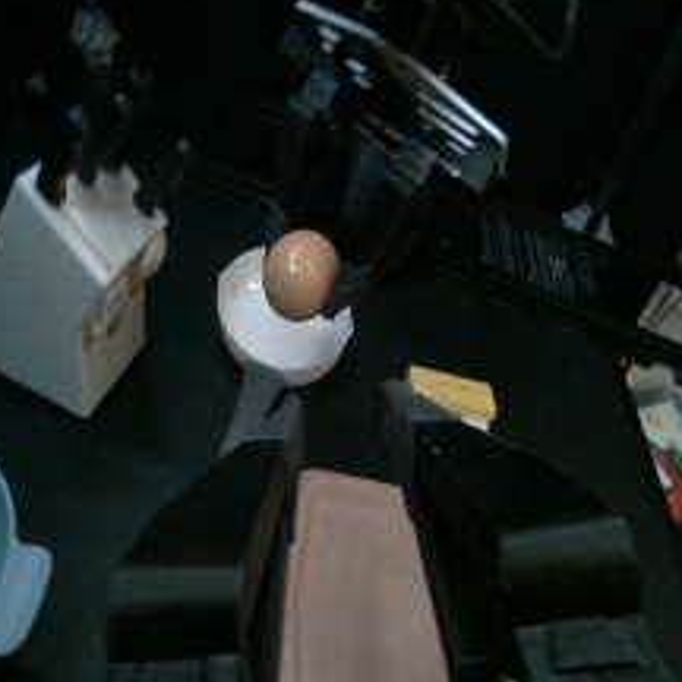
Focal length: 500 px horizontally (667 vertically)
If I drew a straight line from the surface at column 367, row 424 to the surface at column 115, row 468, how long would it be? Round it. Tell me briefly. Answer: Roughly 19 cm in a straight line.
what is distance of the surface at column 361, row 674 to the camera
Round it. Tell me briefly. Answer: 29 cm, roughly.
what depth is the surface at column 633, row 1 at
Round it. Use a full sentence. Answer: The camera is 59 cm from the surface at column 633, row 1.
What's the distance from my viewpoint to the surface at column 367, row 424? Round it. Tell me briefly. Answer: 41 cm from the camera.
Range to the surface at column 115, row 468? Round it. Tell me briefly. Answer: Close to 33 cm.
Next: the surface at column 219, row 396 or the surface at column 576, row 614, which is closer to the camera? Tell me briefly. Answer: Looks like the surface at column 576, row 614.
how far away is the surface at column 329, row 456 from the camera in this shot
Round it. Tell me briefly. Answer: About 38 cm from the camera.
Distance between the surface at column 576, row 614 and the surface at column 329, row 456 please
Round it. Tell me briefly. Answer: Just about 31 cm.
